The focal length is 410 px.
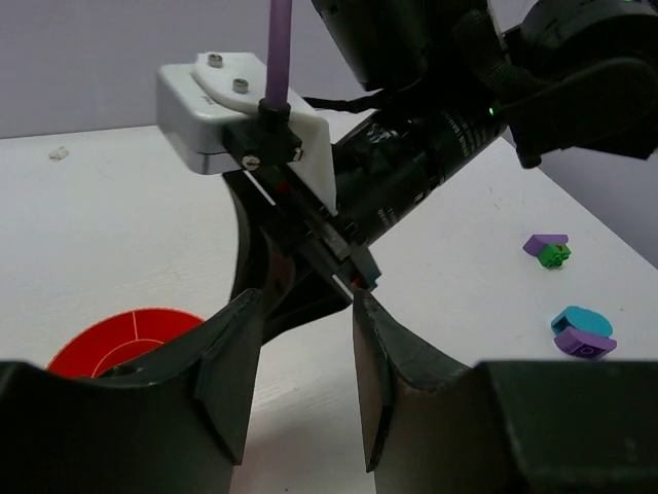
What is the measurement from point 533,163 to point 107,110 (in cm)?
62.5

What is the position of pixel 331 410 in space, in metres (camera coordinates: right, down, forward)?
(0.011, 0.164, 0.415)

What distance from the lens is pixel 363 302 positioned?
0.416ft

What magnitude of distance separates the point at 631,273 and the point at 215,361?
76.8 cm

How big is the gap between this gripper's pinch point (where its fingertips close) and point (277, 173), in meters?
0.064

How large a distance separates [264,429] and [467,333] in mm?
276

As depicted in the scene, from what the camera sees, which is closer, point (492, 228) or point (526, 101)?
point (526, 101)

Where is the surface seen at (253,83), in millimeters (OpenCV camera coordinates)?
(-25, -60, 145)

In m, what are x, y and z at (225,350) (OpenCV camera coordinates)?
(-0.023, 0.023, 0.095)

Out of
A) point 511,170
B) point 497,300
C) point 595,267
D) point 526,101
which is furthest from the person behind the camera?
point 511,170

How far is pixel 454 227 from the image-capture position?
641 mm

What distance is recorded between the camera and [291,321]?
258 millimetres

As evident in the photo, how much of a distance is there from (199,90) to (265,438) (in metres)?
0.341

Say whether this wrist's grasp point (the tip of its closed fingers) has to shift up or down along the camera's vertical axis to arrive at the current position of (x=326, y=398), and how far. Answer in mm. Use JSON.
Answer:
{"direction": "down", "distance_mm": 138}

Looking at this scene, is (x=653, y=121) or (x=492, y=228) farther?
(x=492, y=228)

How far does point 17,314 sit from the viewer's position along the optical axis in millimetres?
418

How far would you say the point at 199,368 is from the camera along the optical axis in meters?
0.078

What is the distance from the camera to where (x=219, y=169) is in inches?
5.74

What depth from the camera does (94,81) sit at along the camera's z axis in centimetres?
57.6

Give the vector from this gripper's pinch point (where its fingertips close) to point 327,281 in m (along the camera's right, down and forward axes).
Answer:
(0.009, -0.001, 0.065)

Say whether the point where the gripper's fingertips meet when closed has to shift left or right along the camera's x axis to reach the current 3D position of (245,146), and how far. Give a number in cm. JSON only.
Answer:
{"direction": "left", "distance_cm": 1.9}

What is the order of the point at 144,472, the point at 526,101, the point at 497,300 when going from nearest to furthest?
the point at 144,472, the point at 526,101, the point at 497,300

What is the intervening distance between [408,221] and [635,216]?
44.2cm

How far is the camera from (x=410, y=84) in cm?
19.5

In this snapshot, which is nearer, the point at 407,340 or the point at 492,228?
the point at 407,340

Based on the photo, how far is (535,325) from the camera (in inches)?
21.23

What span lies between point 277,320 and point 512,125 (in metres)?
0.167
